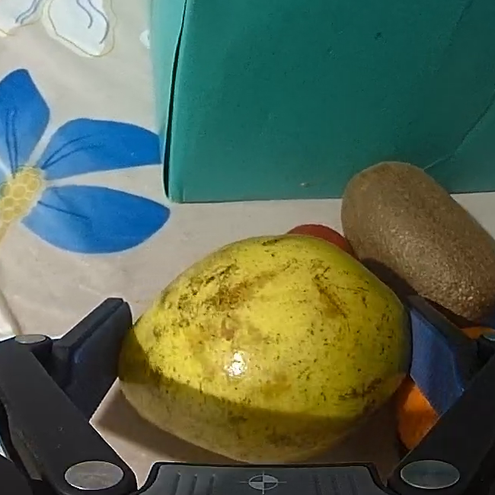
<question>Relative position in the image: is the kiwi right or left of the yellow pear-like fruit at [260, 363]?
A: left
B: right</question>
<answer>B</answer>
<question>Please say whether the yellow pear-like fruit at [260, 363] appears left or right of the teal box at [413, 74] in the photo.
A: right
B: left</question>
<answer>B</answer>
<question>To bring the yellow pear-like fruit at [260, 363] over to the kiwi, does the robot need to move it down or up in the image?
A: up
B: down</question>
<answer>A</answer>
<question>When the yellow pear-like fruit at [260, 363] is moved to the teal box at [413, 74], is the motion up or down in the image?
A: up
B: down</question>
<answer>A</answer>
<question>Tell me whether the teal box at [413, 74] has to head closer to the camera or farther from the camera to reach the yellow pear-like fruit at [260, 363].
A: farther
B: closer</question>
<answer>B</answer>
<question>With respect to the camera, is the kiwi moved farther or closer when it's brought to the yellow pear-like fruit at [260, 363]?
A: closer
B: farther</question>
<answer>A</answer>
<question>Given a maximum jaw aperture of 2 cm, is the yellow pear-like fruit at [260, 363] narrow enough to be grasped between the jaws?
A: Yes
B: No</question>
<answer>B</answer>
